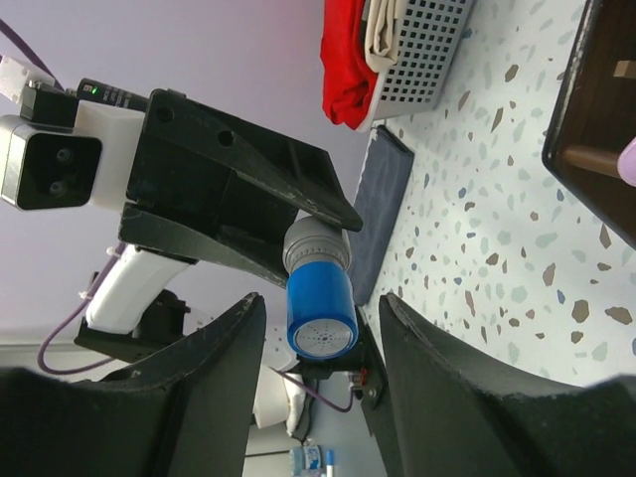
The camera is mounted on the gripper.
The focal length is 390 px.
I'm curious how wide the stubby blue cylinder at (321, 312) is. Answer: Best guess: 2.6cm.
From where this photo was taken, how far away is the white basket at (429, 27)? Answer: It's roughly 43.8cm from the lens.
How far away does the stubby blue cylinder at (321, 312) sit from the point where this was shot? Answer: Approximately 14.3cm.
